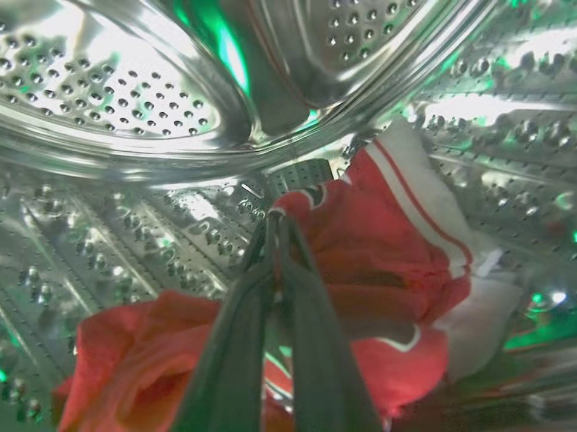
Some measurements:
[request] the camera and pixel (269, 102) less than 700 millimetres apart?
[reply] yes
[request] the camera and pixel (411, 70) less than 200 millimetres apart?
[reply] no
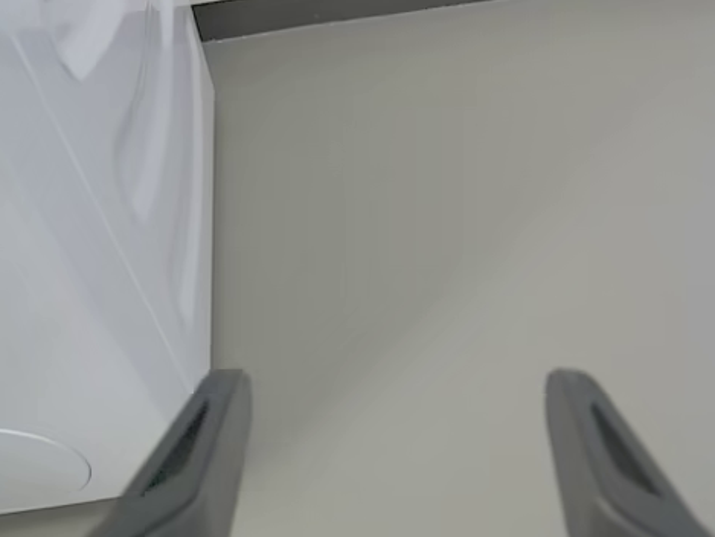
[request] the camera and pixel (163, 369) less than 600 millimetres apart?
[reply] yes
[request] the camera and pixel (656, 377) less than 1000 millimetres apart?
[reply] yes
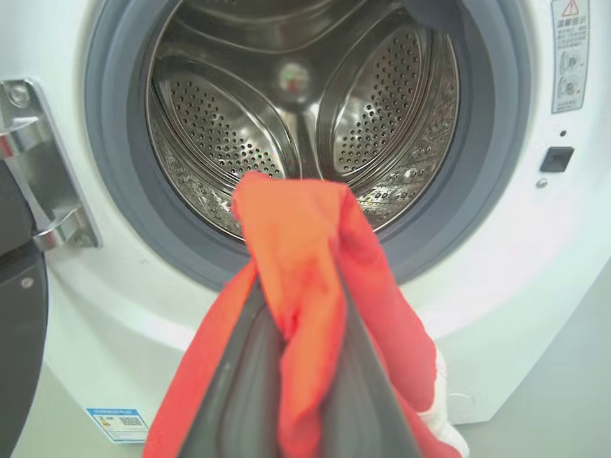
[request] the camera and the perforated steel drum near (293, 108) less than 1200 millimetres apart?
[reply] yes
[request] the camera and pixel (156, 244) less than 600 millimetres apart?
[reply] yes
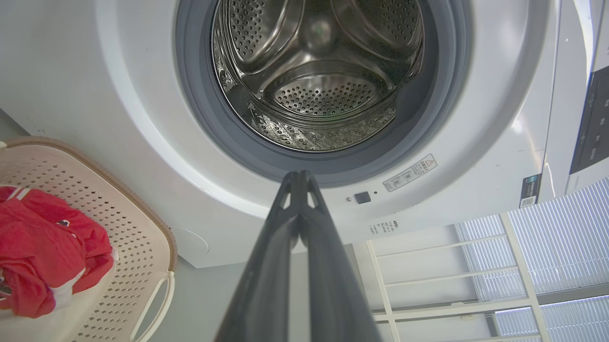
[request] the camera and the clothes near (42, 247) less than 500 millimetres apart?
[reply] yes
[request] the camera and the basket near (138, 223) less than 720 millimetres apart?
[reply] yes
